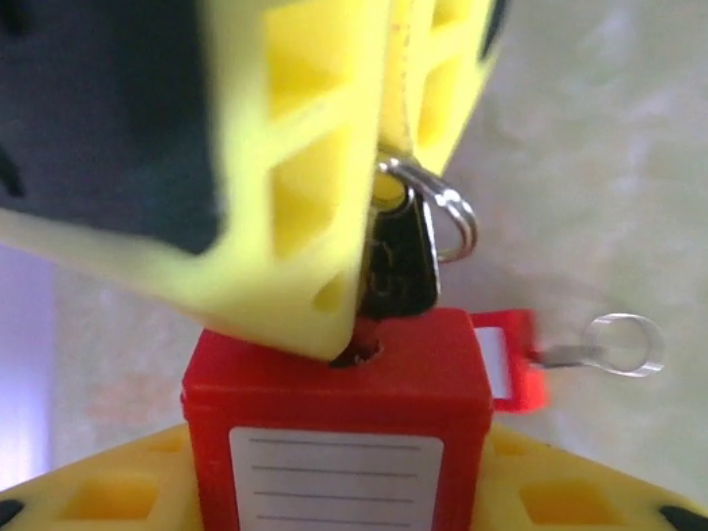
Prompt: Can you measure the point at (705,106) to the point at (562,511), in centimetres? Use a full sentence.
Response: The distance of the point at (705,106) from the point at (562,511) is about 17.3 centimeters.

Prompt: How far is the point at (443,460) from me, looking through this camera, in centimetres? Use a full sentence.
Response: The image puts the point at (443,460) at a depth of 6.8 centimeters.

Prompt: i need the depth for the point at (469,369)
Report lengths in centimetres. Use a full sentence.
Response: The depth of the point at (469,369) is 6.9 centimeters.

